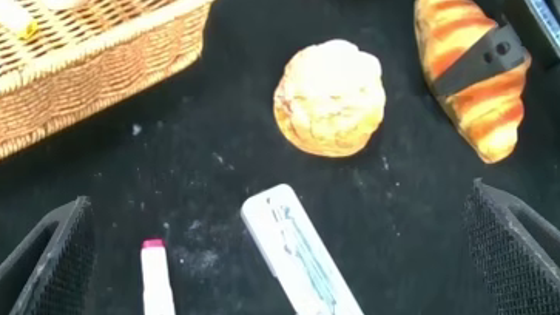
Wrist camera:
### How far away from the viewer does the round bun sit in mm? A rough figure will do. Just the number.
313

### How wide does the round bun measure in mm? A rough figure will do. Just the number.
73

### Which is farther away in this picture, the white flat case or the striped croissant?
striped croissant

